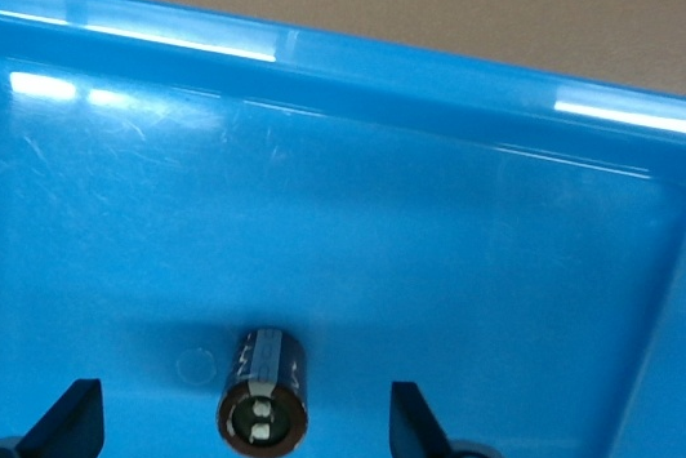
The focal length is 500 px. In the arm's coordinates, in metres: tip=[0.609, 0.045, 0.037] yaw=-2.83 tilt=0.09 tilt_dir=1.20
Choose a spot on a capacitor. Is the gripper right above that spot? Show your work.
Capacitor: pixel (262, 395)
Spot straight below the gripper: (246, 411)
Gap right in the image ≈ 0.006 m
Gap up in the image ≈ 0.008 m
Image right, in the arm's axes = (cos(yaw), sin(yaw)) = (cos(-2.83), sin(-2.83)) = (-0.952, -0.307)
Image up, in the arm's axes = (-sin(yaw), cos(yaw)) = (0.307, -0.952)
Move = gap right × image right + gap up × image up = 0.006 × (-0.952, -0.307) + 0.008 × (0.307, -0.952) = (-0.003, -0.009) m
Target = tip + move = (0.609, 0.045) + (-0.003, -0.009) = (0.606, 0.036) m
Distance to move = √((-0.003)² + (-0.009)²) = 0.009 m
Lined up (within 0.02 m)? 0.009 < 0.02, so yes
